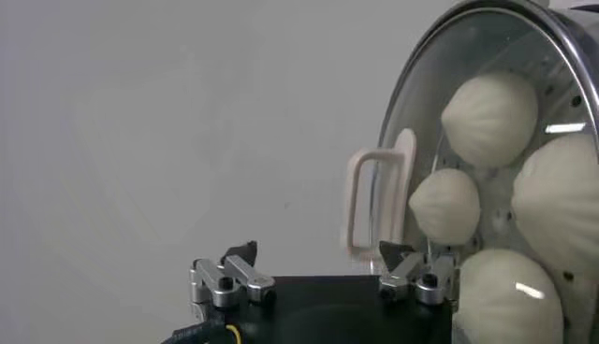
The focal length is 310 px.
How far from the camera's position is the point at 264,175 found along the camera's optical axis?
1.766 feet

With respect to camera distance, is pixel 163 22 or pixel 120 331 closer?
pixel 163 22

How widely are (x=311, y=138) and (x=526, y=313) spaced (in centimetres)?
39.6

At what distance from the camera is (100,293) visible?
1.791 feet

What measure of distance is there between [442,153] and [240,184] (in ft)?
1.081

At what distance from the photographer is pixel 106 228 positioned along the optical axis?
53.2cm

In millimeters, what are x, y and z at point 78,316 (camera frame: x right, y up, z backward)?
(-398, -250, -549)

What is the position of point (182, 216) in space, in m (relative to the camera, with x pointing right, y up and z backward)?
(-0.206, -0.069, -0.539)

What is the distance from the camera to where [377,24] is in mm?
516

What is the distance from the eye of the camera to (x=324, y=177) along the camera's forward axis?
1.780ft

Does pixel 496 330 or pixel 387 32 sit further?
pixel 387 32

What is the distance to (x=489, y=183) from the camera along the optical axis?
10.62 inches

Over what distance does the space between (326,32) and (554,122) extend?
15.35 inches

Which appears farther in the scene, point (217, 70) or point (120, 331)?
point (120, 331)

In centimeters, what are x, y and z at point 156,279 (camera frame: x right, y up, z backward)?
(-25.6, -18.4, -55.0)

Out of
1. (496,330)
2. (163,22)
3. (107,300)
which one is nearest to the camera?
(496,330)

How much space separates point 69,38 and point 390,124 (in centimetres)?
51.9

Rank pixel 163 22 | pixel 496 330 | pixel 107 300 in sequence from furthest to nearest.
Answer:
pixel 107 300
pixel 163 22
pixel 496 330

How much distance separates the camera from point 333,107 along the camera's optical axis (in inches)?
20.84

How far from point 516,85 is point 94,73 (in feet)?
1.886

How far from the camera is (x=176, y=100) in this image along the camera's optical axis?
513 mm

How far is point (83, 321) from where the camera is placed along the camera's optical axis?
552 millimetres

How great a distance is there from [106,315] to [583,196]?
2.221ft
